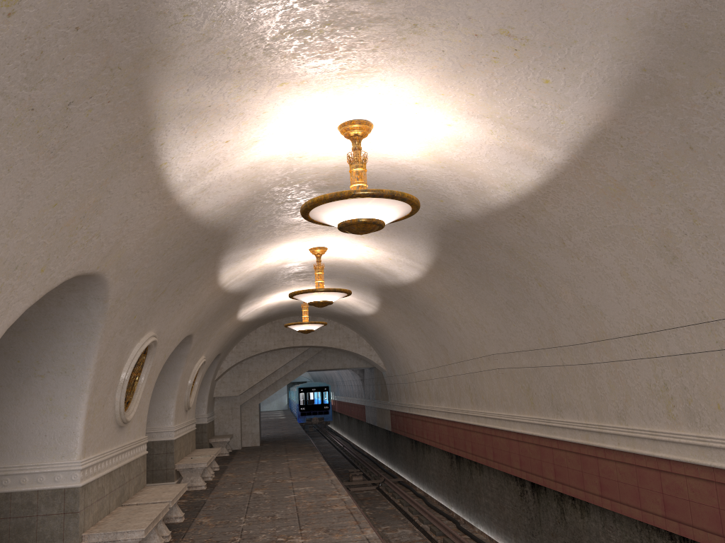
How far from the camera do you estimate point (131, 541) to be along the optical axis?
6351mm

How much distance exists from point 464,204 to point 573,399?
9.25 feet

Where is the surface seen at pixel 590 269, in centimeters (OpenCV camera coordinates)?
(225, -2, 619)

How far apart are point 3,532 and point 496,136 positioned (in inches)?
234

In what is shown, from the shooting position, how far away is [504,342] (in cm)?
932

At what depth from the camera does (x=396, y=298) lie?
41.3 ft

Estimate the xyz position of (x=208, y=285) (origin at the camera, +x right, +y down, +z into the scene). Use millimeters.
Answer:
(-2275, 204, 9278)

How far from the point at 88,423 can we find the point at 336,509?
14.0 ft

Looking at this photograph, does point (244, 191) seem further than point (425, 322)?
No

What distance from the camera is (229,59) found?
382cm

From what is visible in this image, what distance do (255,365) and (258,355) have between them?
34 centimetres

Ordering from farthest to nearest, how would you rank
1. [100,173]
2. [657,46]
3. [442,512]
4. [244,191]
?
[442,512], [244,191], [100,173], [657,46]

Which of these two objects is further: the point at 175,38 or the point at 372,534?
the point at 372,534

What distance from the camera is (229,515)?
9.38m

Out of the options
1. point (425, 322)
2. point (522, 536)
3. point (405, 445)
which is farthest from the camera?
point (405, 445)

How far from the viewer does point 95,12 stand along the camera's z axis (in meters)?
2.81

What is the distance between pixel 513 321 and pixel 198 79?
19.6ft

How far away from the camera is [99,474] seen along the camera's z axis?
6903 millimetres

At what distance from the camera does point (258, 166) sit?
5814 mm

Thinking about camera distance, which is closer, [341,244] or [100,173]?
[100,173]

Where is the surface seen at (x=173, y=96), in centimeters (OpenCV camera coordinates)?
(-117, -108, 388)

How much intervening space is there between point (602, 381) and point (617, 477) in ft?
3.38

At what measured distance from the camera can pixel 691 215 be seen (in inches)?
181
